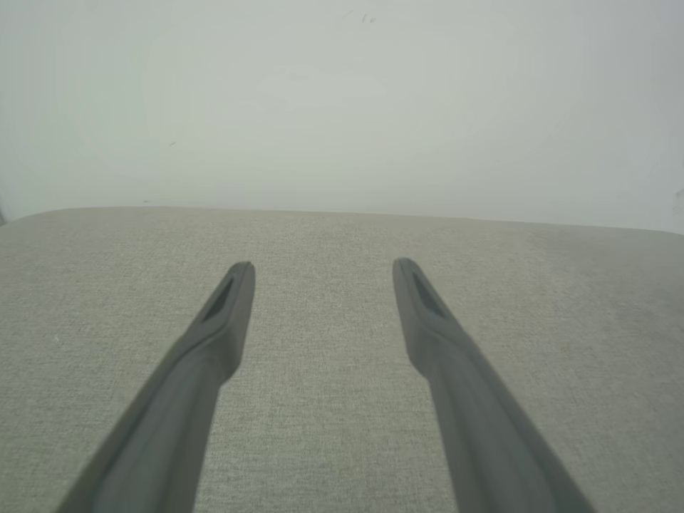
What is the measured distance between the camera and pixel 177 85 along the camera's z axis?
0.553 metres

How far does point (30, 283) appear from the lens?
0.317m

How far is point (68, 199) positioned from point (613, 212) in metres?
1.111

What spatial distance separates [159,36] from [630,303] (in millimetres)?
715

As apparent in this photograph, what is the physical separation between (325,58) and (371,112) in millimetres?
114

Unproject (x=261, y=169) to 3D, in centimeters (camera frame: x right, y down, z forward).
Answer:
(-14.9, -16.1, 63.8)

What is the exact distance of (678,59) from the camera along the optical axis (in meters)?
0.583

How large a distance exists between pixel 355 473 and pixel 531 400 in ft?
0.456

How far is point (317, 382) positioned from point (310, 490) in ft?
0.221

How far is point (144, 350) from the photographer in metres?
0.261

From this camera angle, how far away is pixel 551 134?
0.642m

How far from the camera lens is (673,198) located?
741 mm

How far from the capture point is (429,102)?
23.43 inches

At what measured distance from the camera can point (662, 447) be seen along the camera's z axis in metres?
0.234

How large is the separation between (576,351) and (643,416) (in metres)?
0.062

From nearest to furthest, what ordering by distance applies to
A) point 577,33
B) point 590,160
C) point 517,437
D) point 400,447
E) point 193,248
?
point 517,437 < point 400,447 < point 193,248 < point 577,33 < point 590,160

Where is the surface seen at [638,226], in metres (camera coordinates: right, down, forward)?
(0.668, -0.068, 0.771)

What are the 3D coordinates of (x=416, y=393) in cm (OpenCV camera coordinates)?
(5.2, 9.7, 25.1)

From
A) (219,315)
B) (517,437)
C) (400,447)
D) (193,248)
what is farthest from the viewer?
(193,248)

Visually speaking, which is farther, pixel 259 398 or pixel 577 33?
pixel 577 33

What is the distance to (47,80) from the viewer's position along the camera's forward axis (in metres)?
0.532

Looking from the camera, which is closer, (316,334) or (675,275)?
(316,334)

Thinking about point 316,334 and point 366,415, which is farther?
point 316,334
